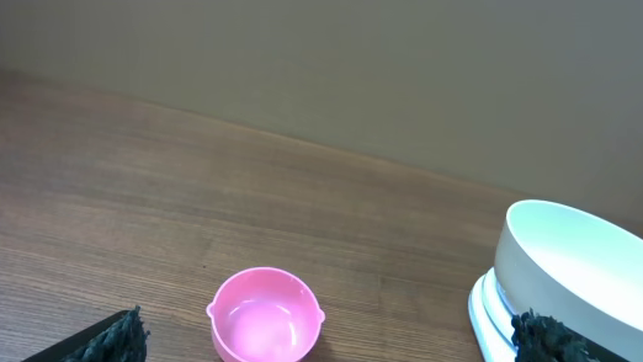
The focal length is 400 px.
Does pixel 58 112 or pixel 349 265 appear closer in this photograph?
pixel 349 265

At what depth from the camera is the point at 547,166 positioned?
0.624 metres

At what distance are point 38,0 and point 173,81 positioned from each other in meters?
0.194

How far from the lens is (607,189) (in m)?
0.637

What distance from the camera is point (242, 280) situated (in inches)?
11.22

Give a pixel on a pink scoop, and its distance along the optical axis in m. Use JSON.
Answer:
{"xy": [266, 325], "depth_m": 0.294}

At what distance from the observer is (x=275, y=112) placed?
612 mm

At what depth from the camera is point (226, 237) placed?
15.13 inches

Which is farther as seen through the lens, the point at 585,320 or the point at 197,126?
the point at 197,126

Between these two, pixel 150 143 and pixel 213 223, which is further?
pixel 150 143

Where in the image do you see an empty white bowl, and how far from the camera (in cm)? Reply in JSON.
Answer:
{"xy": [610, 287], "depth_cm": 35.2}

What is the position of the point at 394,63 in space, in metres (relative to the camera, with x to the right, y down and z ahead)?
(0.104, -0.166, 0.565)

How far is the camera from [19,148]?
43.1 centimetres

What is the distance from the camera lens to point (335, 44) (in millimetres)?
559

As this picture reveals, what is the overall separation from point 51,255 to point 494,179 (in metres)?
0.594

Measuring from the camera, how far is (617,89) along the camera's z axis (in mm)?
559

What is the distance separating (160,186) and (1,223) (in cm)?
13.6

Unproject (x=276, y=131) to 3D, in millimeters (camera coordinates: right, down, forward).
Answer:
(-69, -77, 626)

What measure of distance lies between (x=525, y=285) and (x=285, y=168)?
1.081 ft
